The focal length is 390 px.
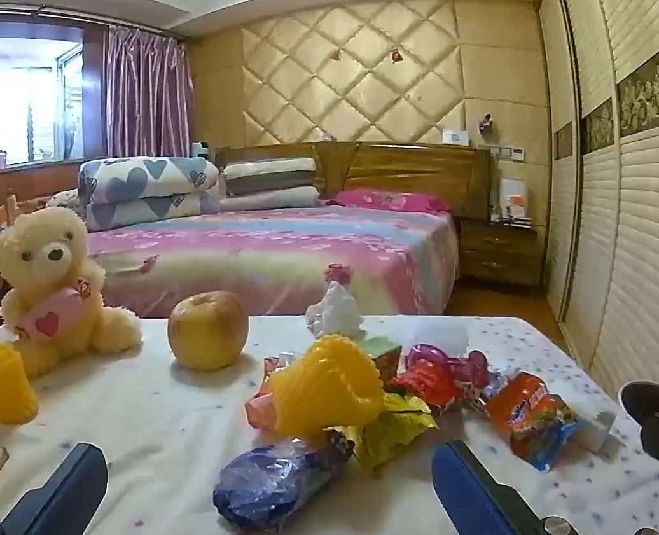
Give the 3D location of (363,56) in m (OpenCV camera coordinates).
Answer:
(0.298, -1.561, 2.639)

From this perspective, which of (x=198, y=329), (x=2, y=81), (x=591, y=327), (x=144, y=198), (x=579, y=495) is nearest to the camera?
(x=579, y=495)

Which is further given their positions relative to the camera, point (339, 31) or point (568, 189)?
point (339, 31)

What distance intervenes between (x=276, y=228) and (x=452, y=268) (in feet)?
3.289

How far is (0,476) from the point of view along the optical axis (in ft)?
0.667

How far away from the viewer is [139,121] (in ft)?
8.524

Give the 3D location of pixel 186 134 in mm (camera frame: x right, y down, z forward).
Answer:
(-1153, -1160, 3078)

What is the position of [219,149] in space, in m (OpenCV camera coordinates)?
(-0.879, -1.011, 3.158)

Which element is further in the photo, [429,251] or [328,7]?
[328,7]

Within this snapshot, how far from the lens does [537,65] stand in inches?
88.37

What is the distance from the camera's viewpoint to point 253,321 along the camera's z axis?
0.540m

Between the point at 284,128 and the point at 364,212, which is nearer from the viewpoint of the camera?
the point at 364,212

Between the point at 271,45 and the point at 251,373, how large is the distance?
10.189ft

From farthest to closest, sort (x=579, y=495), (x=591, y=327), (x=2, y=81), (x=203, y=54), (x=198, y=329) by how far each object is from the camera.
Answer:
(x=203, y=54)
(x=2, y=81)
(x=591, y=327)
(x=198, y=329)
(x=579, y=495)

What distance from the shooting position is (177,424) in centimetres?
30.4

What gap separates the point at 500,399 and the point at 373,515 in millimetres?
157

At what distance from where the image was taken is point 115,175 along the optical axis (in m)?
1.513

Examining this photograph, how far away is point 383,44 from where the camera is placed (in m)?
2.570

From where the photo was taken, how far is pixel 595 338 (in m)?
1.250

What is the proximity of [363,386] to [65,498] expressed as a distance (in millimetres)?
211

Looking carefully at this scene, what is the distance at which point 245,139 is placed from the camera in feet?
10.119

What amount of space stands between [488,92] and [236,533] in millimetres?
2877

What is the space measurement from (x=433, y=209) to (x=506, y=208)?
60.0cm
